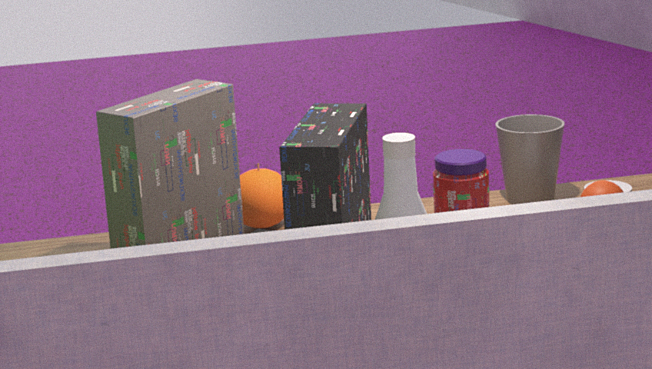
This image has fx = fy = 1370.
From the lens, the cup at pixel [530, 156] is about 5.7 feet away.
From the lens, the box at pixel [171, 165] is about 5.1 feet away.
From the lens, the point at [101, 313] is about 2.8 feet away.
